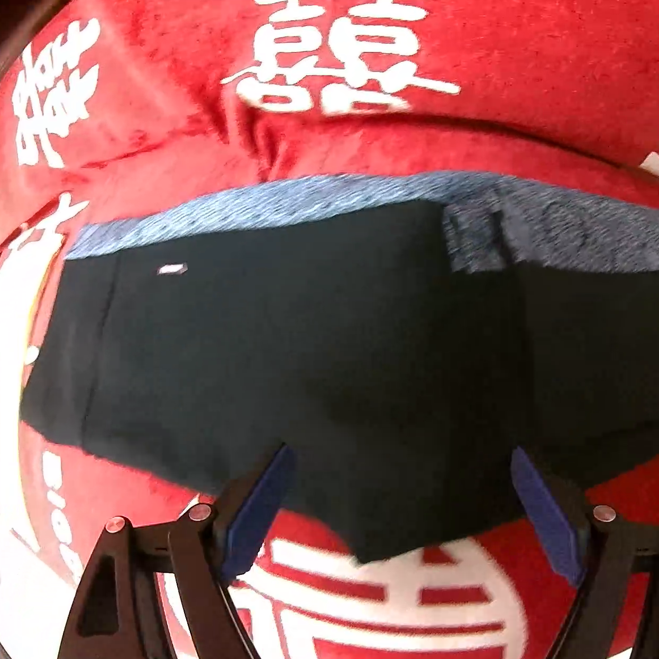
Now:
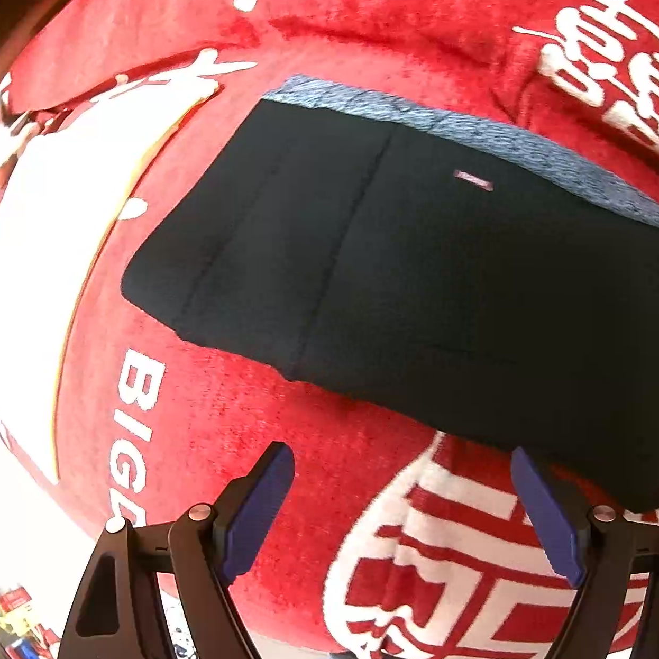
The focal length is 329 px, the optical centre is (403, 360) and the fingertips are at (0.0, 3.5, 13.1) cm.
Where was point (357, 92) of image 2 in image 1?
[104, 232]
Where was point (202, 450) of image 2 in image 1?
[87, 508]
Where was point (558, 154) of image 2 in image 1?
[234, 200]
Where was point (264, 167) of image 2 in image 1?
[67, 315]
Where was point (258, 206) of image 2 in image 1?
[66, 347]
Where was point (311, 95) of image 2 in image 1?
[81, 248]
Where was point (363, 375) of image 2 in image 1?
[123, 451]
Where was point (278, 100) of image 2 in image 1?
[70, 258]
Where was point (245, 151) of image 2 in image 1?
[61, 304]
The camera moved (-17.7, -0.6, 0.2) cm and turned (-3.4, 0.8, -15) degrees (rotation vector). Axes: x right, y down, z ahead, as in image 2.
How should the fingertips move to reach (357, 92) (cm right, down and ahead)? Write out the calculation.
Same point in image 1: (104, 232)
Lens distortion: too large to triangulate
Estimated depth ≈ 15.0 cm
Right of the camera ≈ -2.8 cm
Down from the camera ≈ -16.4 cm
Offset = (right, down, depth) − fingertips = (-2.8, -16.4, 15.0) − (0.0, 3.5, 13.1) = (-2.8, -19.9, 1.9) cm
Between the fingers? no
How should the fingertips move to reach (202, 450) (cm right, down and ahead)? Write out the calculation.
Same point in image 1: (87, 508)
Lens distortion: too large to triangulate
Estimated depth ≈ 14.5 cm
Right of the camera ≈ -10.6 cm
Down from the camera ≈ 4.8 cm
Offset = (right, down, depth) − fingertips = (-10.6, 4.8, 14.5) − (0.0, 3.5, 13.1) = (-10.6, 1.3, 1.4) cm
Between the fingers? no
